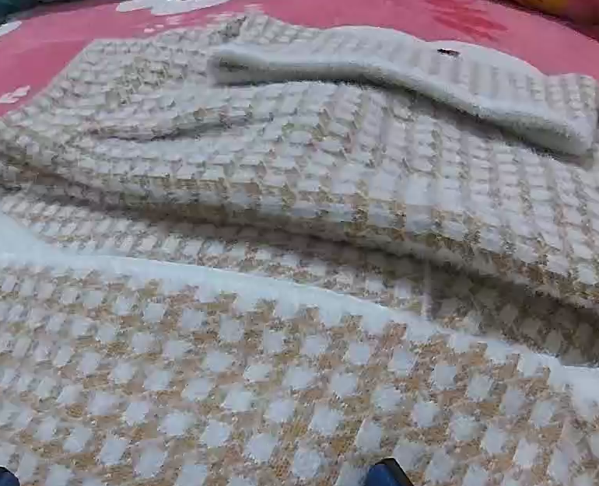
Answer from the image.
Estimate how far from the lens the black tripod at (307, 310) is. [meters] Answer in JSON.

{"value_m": null}

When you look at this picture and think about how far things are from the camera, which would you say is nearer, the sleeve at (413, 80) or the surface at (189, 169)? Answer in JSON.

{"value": "surface at (189, 169)"}

